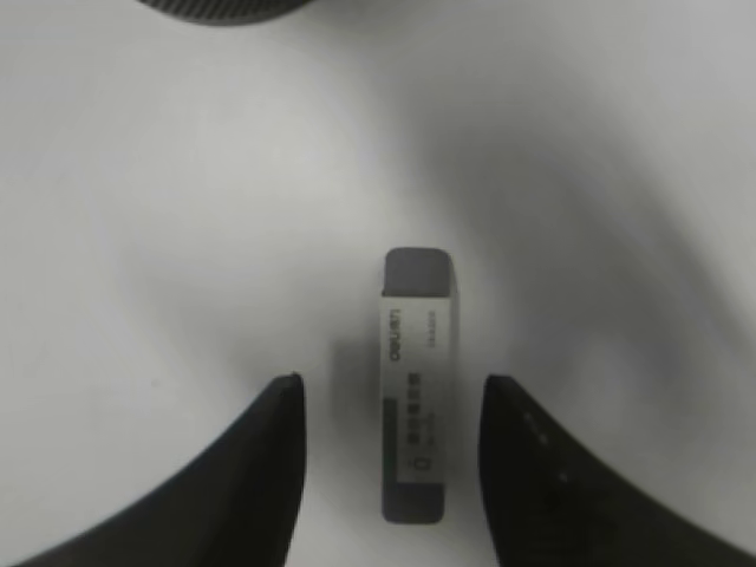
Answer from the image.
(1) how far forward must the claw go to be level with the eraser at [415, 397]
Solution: About 0.6 in.
